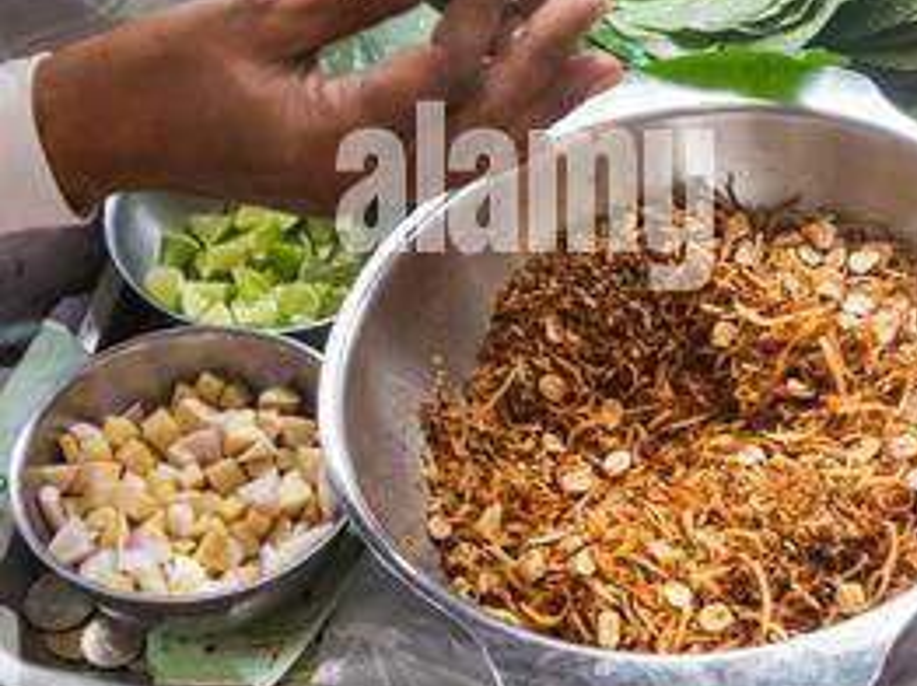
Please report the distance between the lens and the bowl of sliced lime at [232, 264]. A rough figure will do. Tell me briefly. Estimated at 38 inches.
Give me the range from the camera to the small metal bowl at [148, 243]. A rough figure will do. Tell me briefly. About 38 inches.
